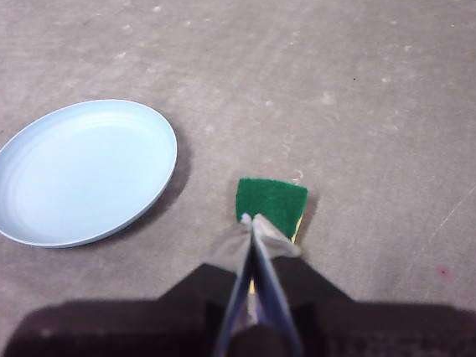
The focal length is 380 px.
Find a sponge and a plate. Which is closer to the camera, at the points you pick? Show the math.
Sponge: at (271, 199), depth ≈ 34.4 cm
Plate: at (81, 169), depth ≈ 41.9 cm
Compare the depths: 34.4 < 41.9
Answer: sponge
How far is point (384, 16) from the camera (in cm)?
60.5
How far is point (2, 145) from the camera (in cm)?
45.8
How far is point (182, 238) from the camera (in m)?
0.36
